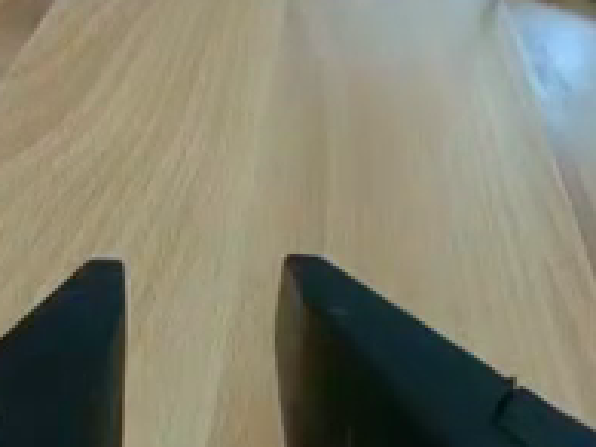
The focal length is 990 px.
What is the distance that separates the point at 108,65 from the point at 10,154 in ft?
0.24

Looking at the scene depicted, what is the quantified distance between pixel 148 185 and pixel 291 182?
0.05m

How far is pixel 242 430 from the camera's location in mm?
235

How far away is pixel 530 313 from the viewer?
315 mm

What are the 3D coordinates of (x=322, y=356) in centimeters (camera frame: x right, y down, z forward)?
(0.2, 1.1, 9.0)

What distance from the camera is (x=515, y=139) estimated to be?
41.1cm

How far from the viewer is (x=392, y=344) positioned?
0.09m

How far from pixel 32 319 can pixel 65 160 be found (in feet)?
0.69

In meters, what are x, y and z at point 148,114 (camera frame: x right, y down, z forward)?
(-0.051, -0.036, 0.327)

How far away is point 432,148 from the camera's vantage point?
382 millimetres

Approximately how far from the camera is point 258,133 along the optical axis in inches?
13.60

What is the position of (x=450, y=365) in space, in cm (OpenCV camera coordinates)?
(1.1, 1.1, 8.3)

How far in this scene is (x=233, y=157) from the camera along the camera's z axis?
326 mm

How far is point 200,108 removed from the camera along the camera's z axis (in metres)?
0.34

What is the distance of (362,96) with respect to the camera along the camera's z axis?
398mm

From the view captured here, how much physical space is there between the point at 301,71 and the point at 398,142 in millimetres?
50
